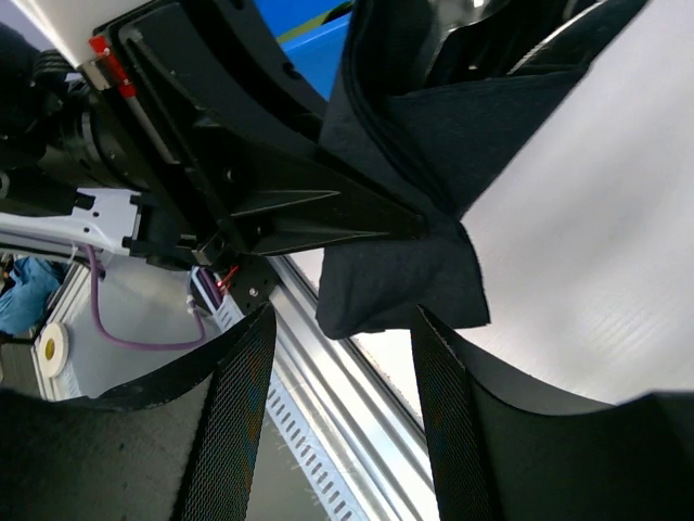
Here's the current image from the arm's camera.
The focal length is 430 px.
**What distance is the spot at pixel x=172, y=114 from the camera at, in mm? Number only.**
147

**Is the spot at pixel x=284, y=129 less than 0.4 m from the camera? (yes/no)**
Yes.

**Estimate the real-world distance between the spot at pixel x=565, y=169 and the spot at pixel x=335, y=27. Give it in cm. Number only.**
23.4

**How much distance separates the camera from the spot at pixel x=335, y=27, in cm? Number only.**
37.1

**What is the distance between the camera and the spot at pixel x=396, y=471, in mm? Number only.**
394

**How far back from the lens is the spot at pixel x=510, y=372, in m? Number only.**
0.088

